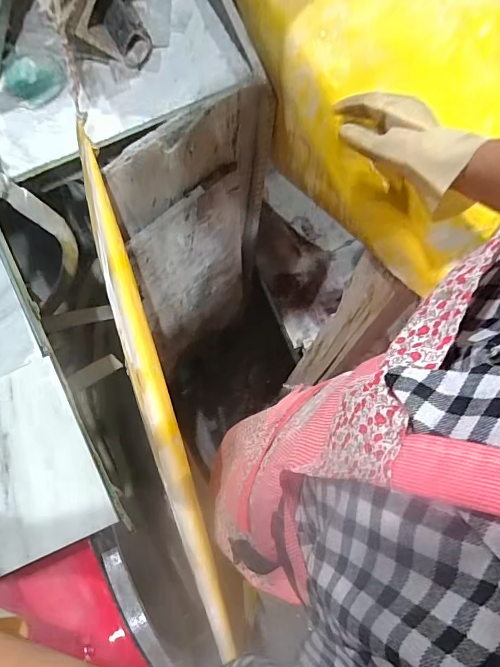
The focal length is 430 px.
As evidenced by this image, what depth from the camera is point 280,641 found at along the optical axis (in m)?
0.666

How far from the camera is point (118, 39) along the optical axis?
694mm

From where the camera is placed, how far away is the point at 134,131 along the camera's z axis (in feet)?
2.364

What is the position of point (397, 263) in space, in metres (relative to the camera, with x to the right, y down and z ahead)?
(0.176, -0.068, 0.623)

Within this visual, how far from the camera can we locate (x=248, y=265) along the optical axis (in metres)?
1.145

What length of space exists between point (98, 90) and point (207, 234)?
0.911ft

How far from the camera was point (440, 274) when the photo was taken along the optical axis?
57.9 cm

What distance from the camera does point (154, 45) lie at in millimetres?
760

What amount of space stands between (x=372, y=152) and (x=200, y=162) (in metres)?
0.341

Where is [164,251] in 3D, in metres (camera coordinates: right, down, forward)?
(-0.165, -0.127, 0.825)

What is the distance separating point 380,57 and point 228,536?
670mm

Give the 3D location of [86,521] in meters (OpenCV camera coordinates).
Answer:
(-0.170, 0.195, 0.384)

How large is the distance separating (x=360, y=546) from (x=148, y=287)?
2.404 ft

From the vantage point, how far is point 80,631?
0.349 meters

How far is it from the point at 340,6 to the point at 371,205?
297 millimetres

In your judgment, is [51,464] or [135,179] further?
[135,179]

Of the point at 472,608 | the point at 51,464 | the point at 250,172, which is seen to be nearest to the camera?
the point at 472,608

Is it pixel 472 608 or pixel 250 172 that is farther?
pixel 250 172

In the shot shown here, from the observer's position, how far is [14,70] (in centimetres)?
72.1

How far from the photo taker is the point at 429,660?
0.124 metres

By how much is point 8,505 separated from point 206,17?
0.802 meters

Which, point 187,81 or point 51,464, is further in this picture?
point 187,81

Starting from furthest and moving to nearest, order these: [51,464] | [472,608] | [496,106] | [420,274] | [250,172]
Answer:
[250,172] → [496,106] → [420,274] → [51,464] → [472,608]
